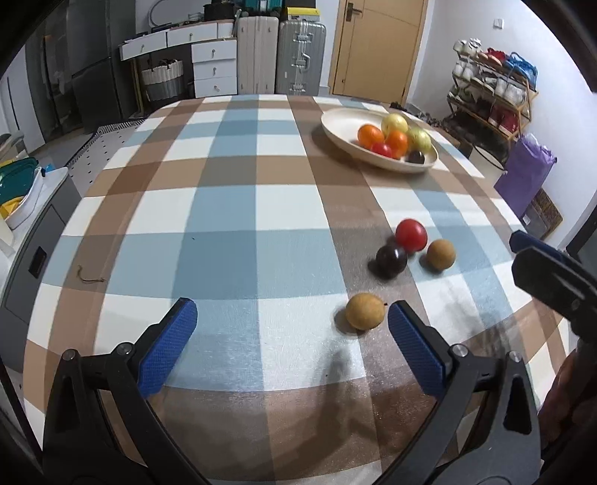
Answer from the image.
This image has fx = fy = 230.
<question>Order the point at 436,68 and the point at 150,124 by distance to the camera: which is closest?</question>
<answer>The point at 150,124.</answer>
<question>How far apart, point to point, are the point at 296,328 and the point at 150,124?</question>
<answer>45.5 cm.</answer>
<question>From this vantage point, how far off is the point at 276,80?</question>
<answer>148.5 cm.</answer>
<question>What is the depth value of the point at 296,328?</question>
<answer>14.6 cm.</answer>
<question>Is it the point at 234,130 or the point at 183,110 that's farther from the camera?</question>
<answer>The point at 183,110.</answer>
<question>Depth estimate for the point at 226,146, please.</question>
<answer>29.4 cm.</answer>
